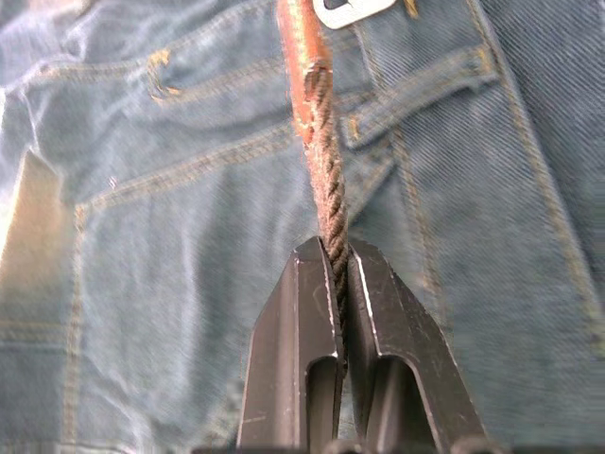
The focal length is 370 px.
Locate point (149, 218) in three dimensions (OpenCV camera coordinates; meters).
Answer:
(-0.081, -0.004, 0.198)

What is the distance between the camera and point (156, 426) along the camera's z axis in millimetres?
165

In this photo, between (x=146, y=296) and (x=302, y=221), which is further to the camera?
(x=146, y=296)

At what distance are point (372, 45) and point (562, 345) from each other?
4.75 inches

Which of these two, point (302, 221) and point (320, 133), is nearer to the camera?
point (320, 133)

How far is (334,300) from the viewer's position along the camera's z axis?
0.231ft

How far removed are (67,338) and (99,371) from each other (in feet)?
0.107

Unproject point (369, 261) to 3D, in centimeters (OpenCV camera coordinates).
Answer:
(1.4, 0.7, 7.9)

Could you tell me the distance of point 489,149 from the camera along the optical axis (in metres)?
0.118

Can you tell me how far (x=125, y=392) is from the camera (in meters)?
0.180

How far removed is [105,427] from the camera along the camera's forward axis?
18.3 cm

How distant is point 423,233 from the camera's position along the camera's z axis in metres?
0.127

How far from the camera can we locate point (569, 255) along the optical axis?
0.107 metres

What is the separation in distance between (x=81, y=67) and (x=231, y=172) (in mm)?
156

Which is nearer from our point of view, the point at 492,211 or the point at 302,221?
the point at 492,211

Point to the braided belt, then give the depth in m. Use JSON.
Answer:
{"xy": [327, 180], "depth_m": 0.084}

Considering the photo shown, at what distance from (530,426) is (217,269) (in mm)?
127

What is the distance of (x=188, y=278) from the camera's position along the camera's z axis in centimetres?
17.5
